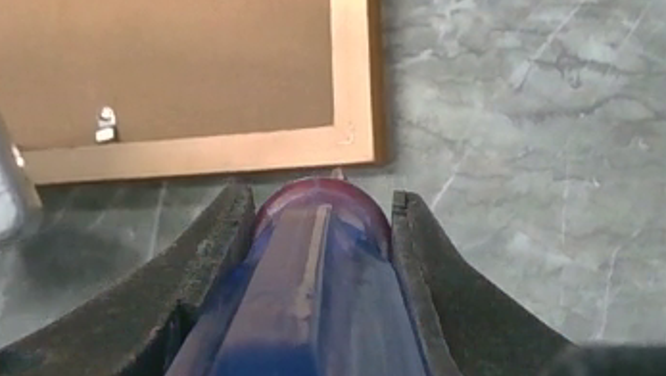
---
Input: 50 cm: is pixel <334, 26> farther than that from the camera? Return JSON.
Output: {"value": false}
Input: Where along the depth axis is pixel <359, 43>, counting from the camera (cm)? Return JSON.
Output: {"value_cm": 31.4}
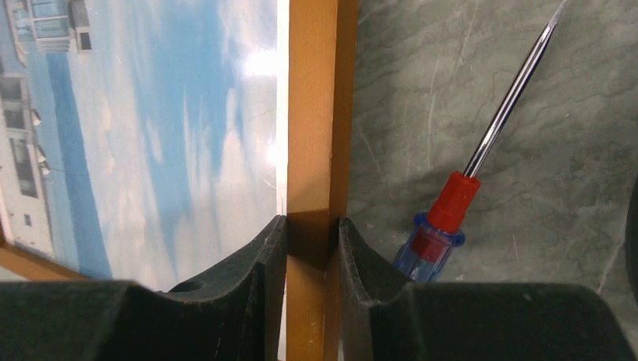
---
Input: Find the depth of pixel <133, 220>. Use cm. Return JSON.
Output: {"value_cm": 22.8}
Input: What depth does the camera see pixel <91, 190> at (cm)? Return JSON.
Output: {"value_cm": 23.6}
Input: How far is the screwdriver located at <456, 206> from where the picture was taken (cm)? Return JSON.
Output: {"value_cm": 14.2}
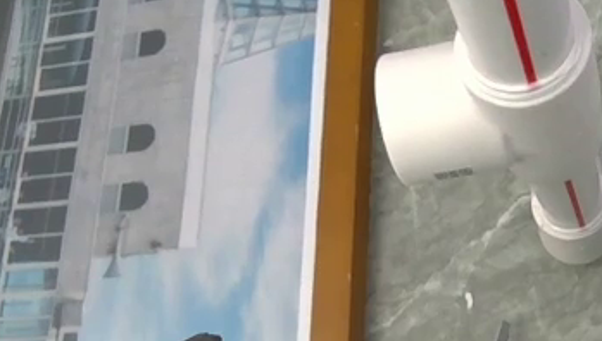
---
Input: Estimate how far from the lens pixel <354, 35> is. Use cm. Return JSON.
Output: {"value_cm": 41.4}
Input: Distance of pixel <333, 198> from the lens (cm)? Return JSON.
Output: {"value_cm": 38.0}
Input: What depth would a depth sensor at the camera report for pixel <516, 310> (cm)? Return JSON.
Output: {"value_cm": 33.4}
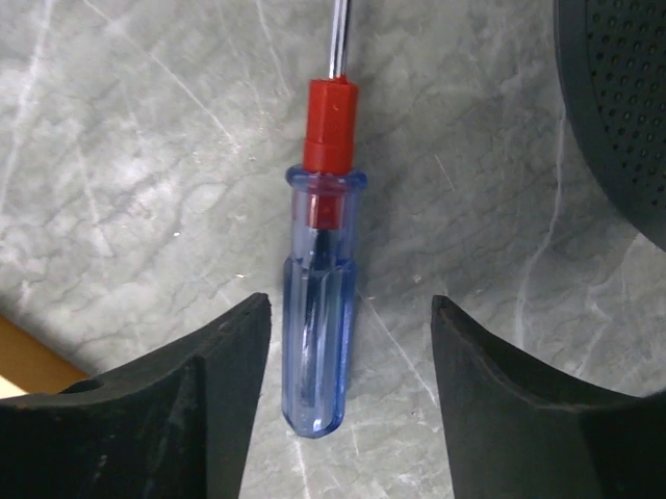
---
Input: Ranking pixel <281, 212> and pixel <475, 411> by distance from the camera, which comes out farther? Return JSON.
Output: {"value": "pixel <281, 212>"}
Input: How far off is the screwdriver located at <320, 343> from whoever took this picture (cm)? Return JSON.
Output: {"value_cm": 14.9}
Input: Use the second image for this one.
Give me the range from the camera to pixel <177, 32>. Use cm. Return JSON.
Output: {"value_cm": 18.3}
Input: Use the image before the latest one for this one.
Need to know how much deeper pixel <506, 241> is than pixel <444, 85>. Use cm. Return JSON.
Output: {"value_cm": 15.8}
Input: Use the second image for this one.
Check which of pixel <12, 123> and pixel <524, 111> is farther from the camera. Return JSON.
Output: {"value": "pixel <12, 123>"}
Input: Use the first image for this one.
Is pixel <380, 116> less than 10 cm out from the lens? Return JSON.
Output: {"value": false}
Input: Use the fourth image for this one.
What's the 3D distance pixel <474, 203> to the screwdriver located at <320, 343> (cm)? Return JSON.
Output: {"value_cm": 6.8}
